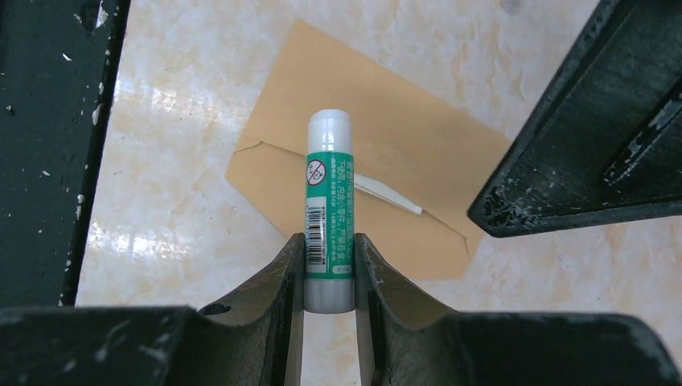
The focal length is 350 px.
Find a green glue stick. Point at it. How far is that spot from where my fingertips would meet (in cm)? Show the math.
Where the fingertips would meet: pixel (331, 243), depth ≈ 14.9 cm
Green glue stick: pixel (328, 194), depth ≈ 12.9 cm
Forward = object depth - fingertip depth = 12.9 - 14.9 = -2.0 cm
Right of the fingertips ≈ -0.1 cm
Down from the fingertips ≈ -2.1 cm
Total distance = √(forward² + right² + down²) = √((-2.0)² + (-0.1)² + (-2.1)²) = 2.9 cm
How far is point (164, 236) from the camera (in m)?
0.252
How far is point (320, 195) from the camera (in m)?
0.129
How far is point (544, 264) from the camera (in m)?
0.329
